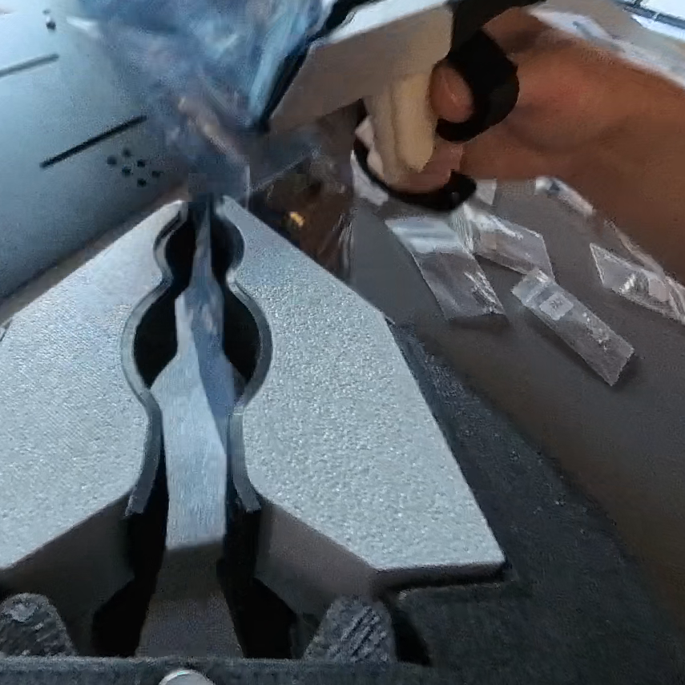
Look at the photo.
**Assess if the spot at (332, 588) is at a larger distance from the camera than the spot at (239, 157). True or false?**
False

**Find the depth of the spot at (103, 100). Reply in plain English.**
Seen from the camera, the spot at (103, 100) lies at a depth of 266 millimetres.

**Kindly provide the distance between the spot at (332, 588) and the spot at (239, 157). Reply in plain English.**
A straight line from the spot at (332, 588) to the spot at (239, 157) would be 111 millimetres long.

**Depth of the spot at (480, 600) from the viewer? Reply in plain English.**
The depth of the spot at (480, 600) is 69 millimetres.

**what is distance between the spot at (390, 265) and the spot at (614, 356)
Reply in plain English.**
The direct distance between the spot at (390, 265) and the spot at (614, 356) works out to 119 millimetres.

